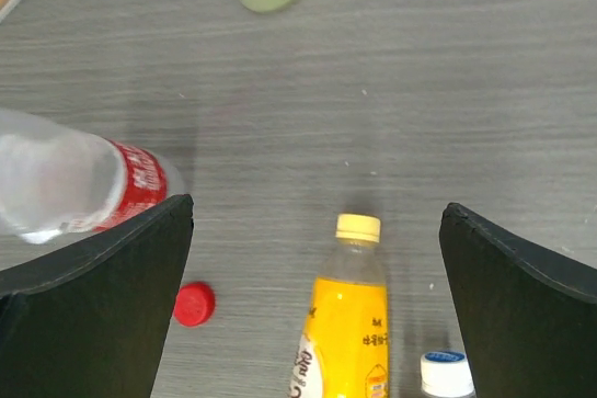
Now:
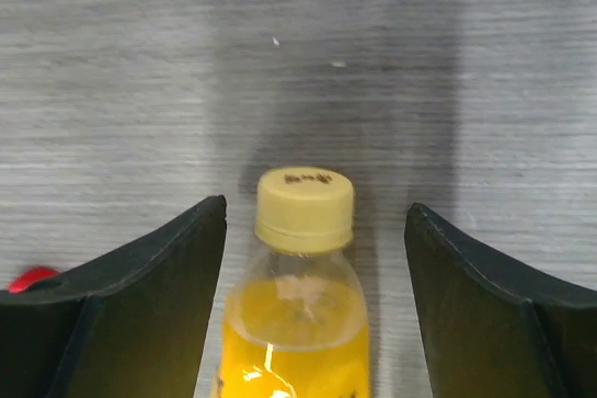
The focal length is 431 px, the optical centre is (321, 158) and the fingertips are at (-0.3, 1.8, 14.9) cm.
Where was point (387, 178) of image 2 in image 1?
[394, 226]
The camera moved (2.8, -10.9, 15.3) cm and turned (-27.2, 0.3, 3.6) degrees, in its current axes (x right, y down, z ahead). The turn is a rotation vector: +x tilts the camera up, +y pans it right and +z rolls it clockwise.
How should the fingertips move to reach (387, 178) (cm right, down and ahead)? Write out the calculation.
Match in image 1: (394, 226)
Lens distortion: small
With the camera's turn undone = (394, 226) rotated by (27.2, -0.3, -3.6) degrees = (392, 11)
Disparity in y = 11 − 178 = -167 px
Pixels from centre = 11 − 158 = -147 px
Depth = (focal length × move down − pixels from centre × move ahead) ÷ disparity = (431 × (-10.9) − (-147) × 15.3) ÷ (-167) = (-4697.9 − (-2249.1)) ÷ (-167) = -2448.8 ÷ (-167) = 14.7 cm
Right of the camera = (x − centre x) × depth ÷ focal length = (387 − 321) × 14.7 ÷ 431 = 2.3 cm
Down from the camera = (y − centre y) × depth ÷ focal length = (178 − 158) × 14.7 ÷ 431 = 0.7 cm
Offset = (right, down, depth) − fingertips = (2.3, 0.7, 14.7) − (-0.3, 1.8, 14.9) = (2.6, -1.1, -0.2) cm
If I closed now, would that point be between the fingertips? maybe
